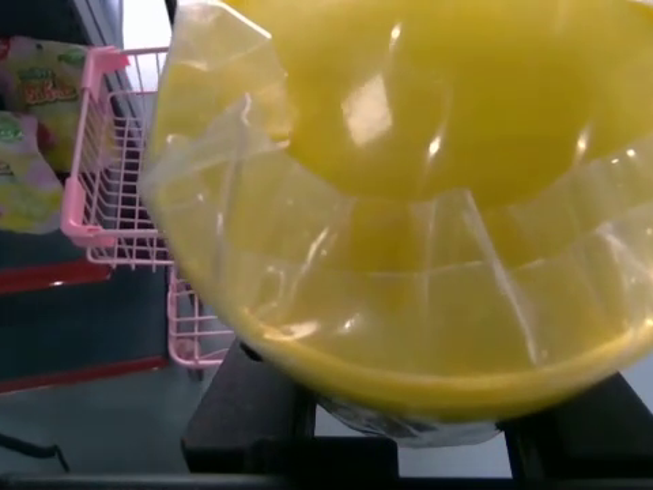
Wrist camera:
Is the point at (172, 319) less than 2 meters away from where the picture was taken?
Yes.
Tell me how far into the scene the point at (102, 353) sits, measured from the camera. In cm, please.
106.9 centimeters.
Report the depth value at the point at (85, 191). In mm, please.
582 millimeters.
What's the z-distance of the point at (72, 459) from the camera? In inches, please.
42.0 inches.
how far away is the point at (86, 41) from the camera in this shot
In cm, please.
73.0 centimeters.
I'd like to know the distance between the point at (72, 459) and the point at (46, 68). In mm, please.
846 millimeters.
